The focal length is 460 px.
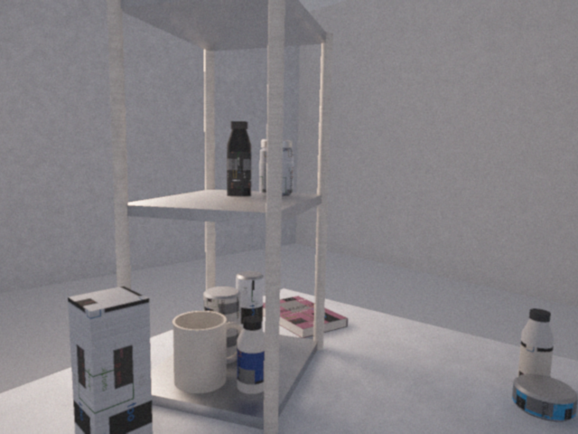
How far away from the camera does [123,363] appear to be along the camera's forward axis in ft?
1.82

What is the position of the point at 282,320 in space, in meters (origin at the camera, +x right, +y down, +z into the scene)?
(-0.016, 0.230, 1.021)

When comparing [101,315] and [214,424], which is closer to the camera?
[101,315]

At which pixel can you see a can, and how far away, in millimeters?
(545, 397), 690 millimeters

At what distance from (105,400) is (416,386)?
0.50 m

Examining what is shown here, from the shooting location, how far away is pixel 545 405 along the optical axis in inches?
27.08

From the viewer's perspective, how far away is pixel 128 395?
1.856 ft

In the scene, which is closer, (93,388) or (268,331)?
(93,388)

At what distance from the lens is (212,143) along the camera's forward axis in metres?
0.92

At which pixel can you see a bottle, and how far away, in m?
(238,161), 0.787 m

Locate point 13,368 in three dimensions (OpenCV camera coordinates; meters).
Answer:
(-1.321, 0.726, 2.136)

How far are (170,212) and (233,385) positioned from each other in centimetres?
29.7

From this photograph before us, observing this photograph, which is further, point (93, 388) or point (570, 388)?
point (570, 388)

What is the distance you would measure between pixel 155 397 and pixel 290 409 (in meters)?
0.20

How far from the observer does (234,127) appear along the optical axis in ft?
2.58

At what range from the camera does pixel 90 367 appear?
0.53 metres

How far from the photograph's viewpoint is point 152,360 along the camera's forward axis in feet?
2.75

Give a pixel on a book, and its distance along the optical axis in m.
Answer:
[303, 316], 1.027 m

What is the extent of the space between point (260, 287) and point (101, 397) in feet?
1.25

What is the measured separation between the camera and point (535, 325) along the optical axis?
2.511 ft
